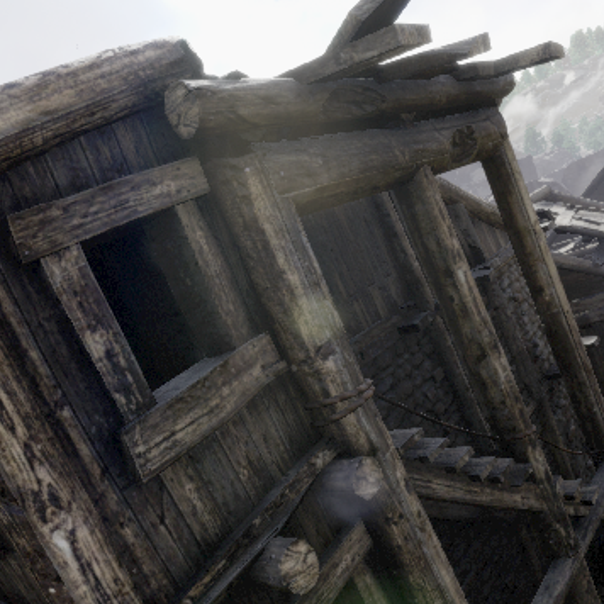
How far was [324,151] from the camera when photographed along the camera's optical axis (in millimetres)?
4475

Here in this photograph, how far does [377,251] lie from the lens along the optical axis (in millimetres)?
8518

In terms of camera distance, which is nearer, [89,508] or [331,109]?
[89,508]

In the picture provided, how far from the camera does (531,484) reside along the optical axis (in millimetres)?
5676

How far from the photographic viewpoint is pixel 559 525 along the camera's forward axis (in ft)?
19.0

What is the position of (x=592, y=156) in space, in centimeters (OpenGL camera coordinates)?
(2937, 1420, -5632)

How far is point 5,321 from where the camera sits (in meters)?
2.84

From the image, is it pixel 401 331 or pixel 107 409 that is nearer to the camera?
pixel 107 409

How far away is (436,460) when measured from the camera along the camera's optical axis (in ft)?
16.0

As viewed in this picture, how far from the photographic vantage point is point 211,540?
3165 mm

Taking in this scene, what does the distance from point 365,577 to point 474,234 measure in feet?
26.3

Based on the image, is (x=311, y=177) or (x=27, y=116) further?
(x=311, y=177)

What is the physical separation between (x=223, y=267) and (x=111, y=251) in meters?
1.75

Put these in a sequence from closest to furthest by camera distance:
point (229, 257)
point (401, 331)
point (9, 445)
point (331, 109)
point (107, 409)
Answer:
point (9, 445) → point (107, 409) → point (229, 257) → point (331, 109) → point (401, 331)

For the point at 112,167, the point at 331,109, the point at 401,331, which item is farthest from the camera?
the point at 401,331

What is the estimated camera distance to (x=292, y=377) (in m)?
4.05

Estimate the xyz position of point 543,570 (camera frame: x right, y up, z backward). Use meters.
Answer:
(4.67, -5.16, -9.53)

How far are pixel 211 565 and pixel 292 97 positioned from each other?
3.18 m

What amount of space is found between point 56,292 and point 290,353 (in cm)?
164

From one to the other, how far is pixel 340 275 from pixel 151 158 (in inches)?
172

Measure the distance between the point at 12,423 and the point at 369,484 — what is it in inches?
92.3

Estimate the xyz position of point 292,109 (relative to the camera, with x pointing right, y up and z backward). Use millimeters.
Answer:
(-52, 1317, -4126)

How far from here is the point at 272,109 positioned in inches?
156
